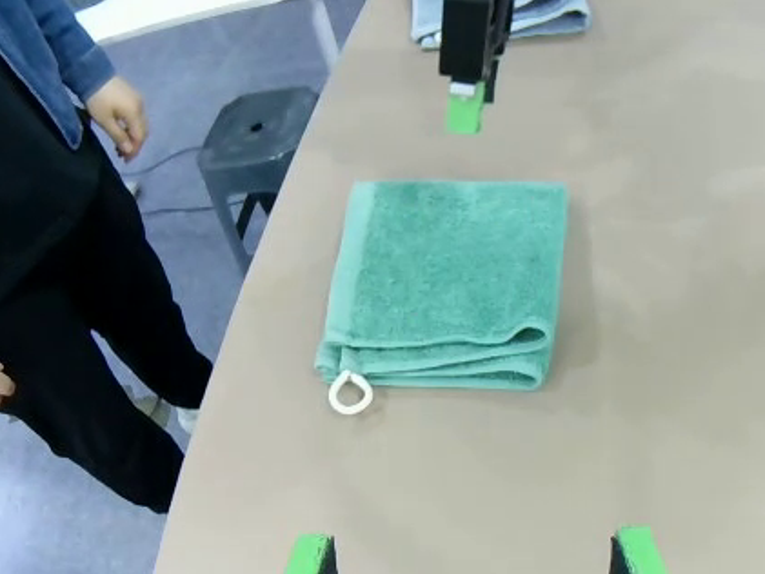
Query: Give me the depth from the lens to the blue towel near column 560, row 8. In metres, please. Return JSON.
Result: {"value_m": 0.623}
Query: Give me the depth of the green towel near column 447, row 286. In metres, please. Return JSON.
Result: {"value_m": 0.494}
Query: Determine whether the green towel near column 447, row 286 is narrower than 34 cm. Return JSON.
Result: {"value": true}
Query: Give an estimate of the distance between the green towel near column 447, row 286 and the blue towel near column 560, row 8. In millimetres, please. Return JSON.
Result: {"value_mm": 369}
